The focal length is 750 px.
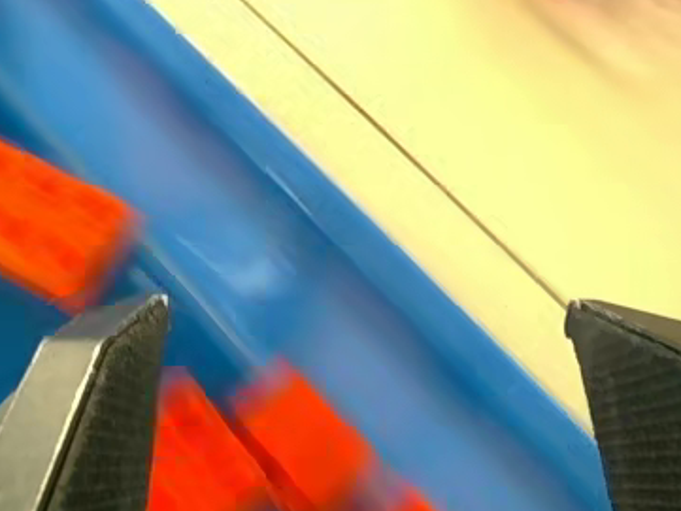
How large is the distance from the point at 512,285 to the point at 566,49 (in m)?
0.116

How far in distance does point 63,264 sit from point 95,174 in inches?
1.23

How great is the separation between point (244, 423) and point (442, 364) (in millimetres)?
47

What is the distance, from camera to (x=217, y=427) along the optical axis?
16.2 centimetres

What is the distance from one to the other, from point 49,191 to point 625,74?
0.743 ft

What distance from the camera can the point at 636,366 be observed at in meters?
0.087

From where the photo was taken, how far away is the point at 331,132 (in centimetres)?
25.2

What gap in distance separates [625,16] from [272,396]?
24.1 cm

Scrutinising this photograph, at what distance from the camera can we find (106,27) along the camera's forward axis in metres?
0.180

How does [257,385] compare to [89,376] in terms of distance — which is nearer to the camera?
[89,376]

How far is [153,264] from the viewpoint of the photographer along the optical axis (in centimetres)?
18.4

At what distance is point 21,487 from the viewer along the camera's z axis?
0.059 meters

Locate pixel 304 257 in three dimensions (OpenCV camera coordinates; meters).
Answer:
(-0.009, 0.001, 0.185)

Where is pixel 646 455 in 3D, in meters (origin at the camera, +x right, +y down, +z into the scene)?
(0.033, 0.022, 0.084)

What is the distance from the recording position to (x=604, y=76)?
29.9 centimetres

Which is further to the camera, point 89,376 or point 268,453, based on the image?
point 268,453

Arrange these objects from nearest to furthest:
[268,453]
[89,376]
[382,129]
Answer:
[89,376] → [268,453] → [382,129]

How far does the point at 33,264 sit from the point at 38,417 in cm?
11.6

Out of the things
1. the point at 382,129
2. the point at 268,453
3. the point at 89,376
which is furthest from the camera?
the point at 382,129

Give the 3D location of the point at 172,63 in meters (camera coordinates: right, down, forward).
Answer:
(-0.040, -0.046, 0.176)

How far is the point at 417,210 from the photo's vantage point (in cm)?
24.3

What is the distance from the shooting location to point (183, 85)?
0.582 ft

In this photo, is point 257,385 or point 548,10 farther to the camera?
point 548,10
